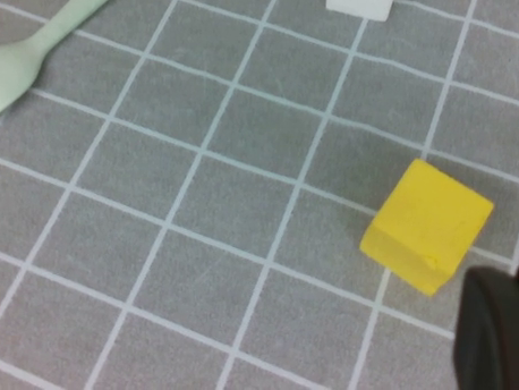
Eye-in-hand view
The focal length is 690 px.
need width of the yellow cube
3.4 centimeters
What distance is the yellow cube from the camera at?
26.3 centimeters
